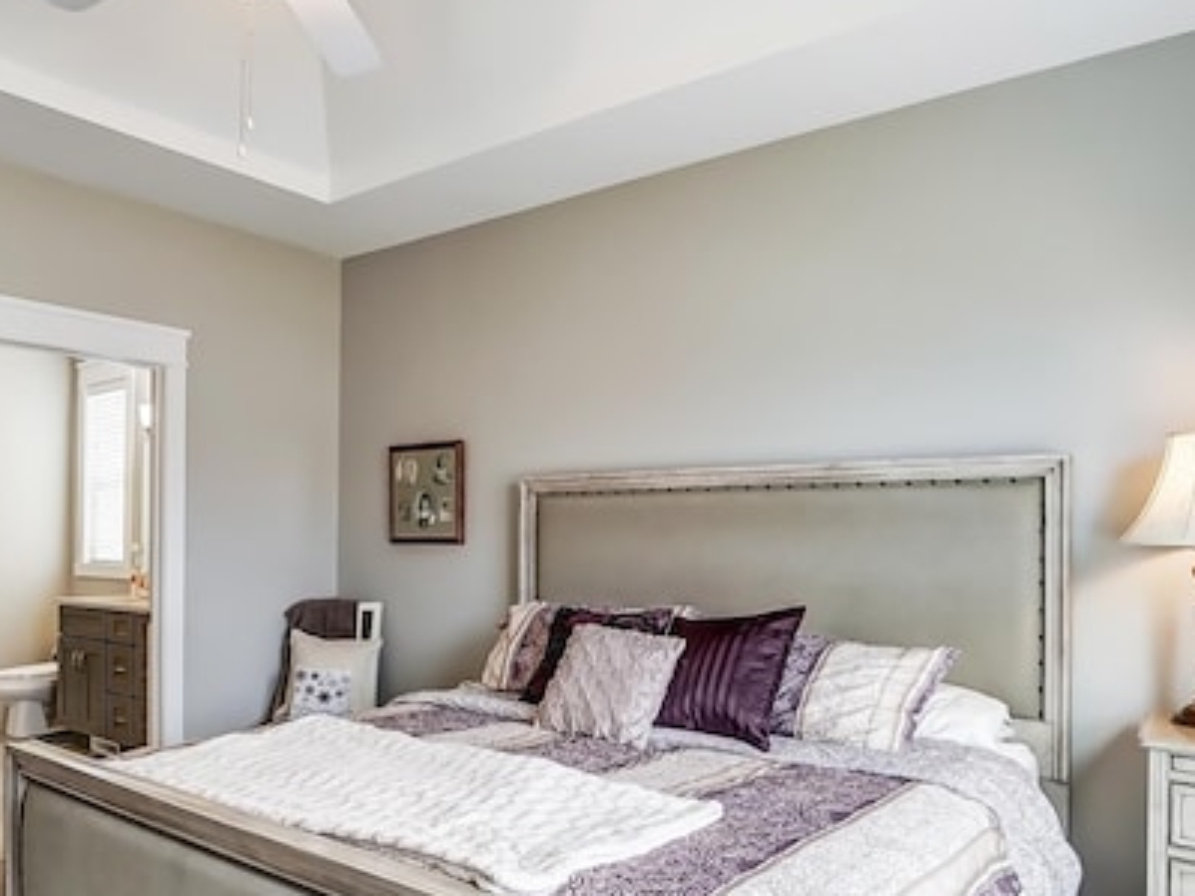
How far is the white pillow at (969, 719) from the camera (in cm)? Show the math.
Edges: (916, 720), (1014, 733)
Real size ≈ 28.1 cm
Apparent size = √((1014 − 916)² + (733 − 720)²) = 99 px
Focal length ≈ 990 px
Depth = focal length × real size / apparent size = 990 × 28.1 / 99 = 281.0 cm
